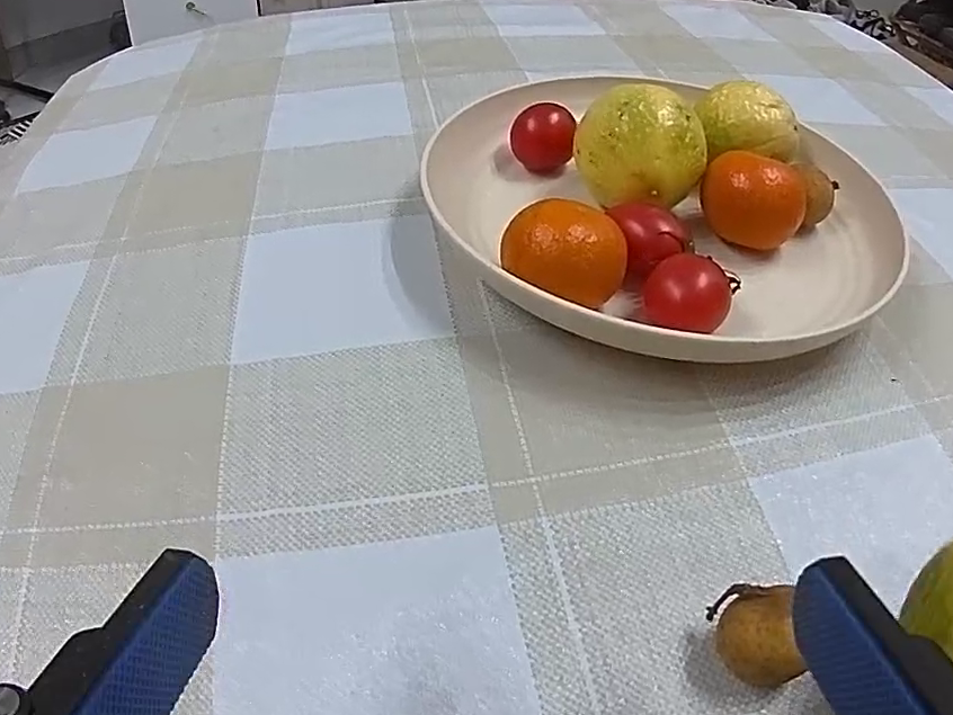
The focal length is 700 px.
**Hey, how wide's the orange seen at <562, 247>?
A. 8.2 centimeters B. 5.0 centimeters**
B

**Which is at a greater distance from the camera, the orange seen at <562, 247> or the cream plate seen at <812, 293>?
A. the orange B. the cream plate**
B

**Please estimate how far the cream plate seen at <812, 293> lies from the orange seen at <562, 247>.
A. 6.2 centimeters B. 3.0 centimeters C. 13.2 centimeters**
C

